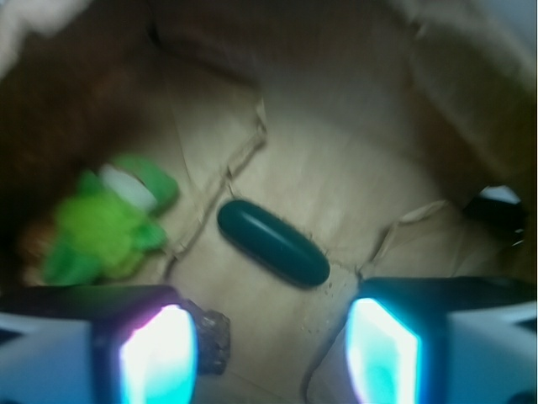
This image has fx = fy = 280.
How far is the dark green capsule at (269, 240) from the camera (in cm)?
15.5
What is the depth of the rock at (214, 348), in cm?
15.3
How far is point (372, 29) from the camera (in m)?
0.132
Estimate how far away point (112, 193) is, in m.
0.129
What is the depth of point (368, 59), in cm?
15.2
